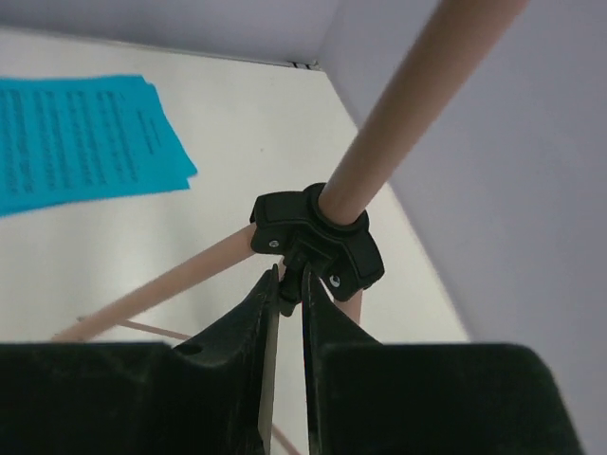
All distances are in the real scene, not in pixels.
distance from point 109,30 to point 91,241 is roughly 42.3 centimeters
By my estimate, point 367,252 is 16.1 centimeters from the camera.
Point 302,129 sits 63.5 centimeters from the camera.
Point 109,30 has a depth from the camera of 61.8 centimeters.
